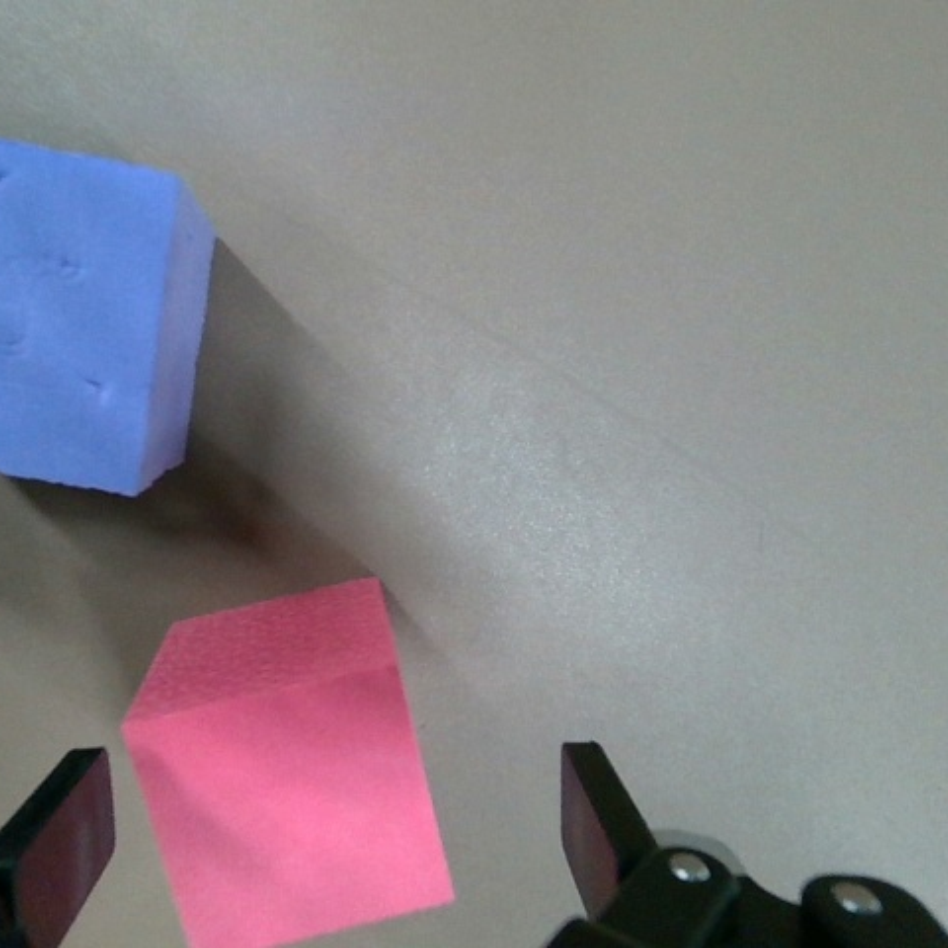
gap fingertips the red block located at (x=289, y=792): 16 millimetres
